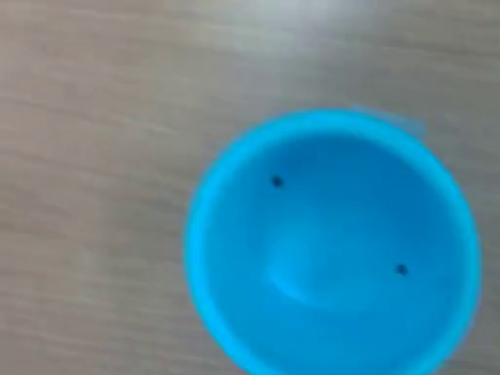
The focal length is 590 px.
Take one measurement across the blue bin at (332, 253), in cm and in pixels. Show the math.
Actual size ≈ 10.0 cm
Edges: (184, 256), (480, 256)
Apparent size = 480 − 184 = 296 px
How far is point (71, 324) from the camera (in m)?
0.300
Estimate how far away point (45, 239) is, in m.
0.291
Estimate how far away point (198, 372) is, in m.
0.298
